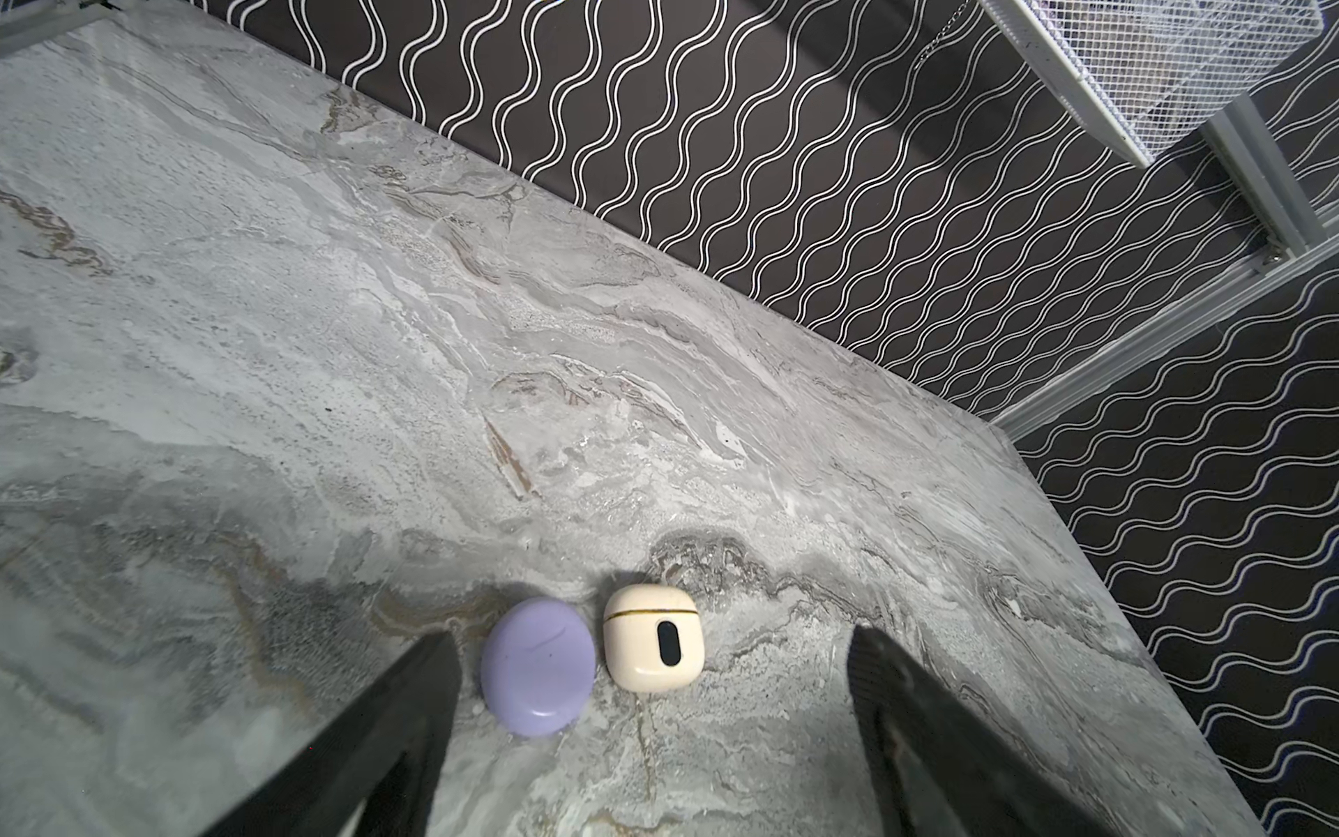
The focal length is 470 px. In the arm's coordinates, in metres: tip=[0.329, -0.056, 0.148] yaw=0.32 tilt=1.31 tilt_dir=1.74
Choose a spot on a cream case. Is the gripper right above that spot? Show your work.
Cream case: pixel (653, 623)
Where the gripper would land: (465, 782)
Gap right in the picture ≈ 0.067 m
Gap up in the picture ≈ 0.060 m
Picture right, in the arm's axes = (cos(yaw), sin(yaw)) = (cos(0.32), sin(0.32)) = (0.949, 0.315)
Picture up, in the arm's axes = (-sin(yaw), cos(yaw)) = (-0.315, 0.949)
Move = gap right × picture right + gap up × picture up = 0.067 × (0.949, 0.315) + 0.060 × (-0.315, 0.949) = (0.045, 0.078) m
Target = tip + move = (0.329, -0.056) + (0.045, 0.078) = (0.374, 0.022) m
Length of the move = √(0.045² + 0.078²) = 0.090 m
Lined up (within 0.02 m)? 0.090 ≥ 0.02, so no
